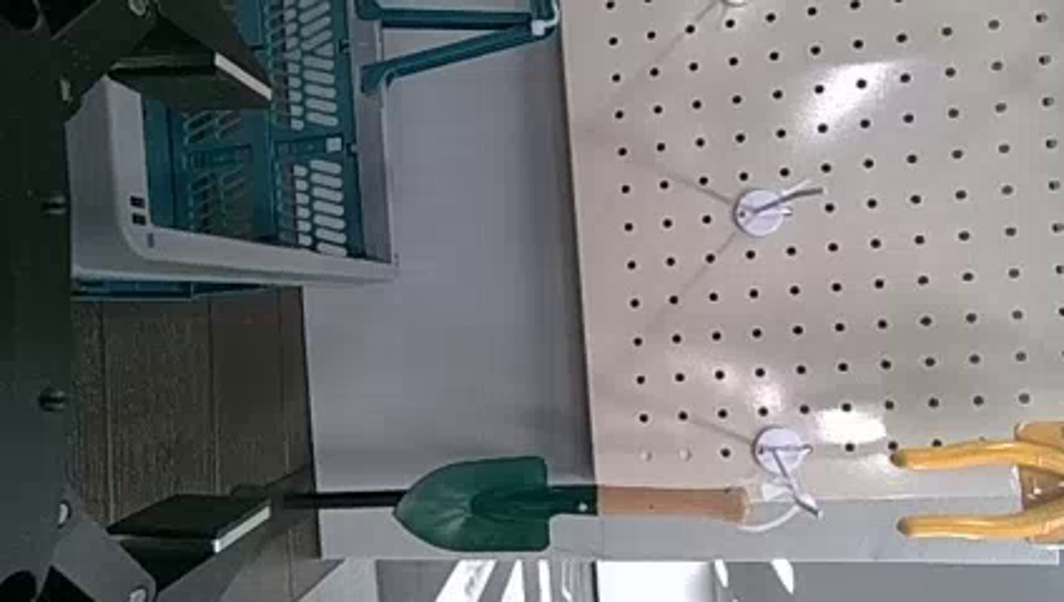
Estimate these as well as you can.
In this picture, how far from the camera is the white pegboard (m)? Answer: 0.391
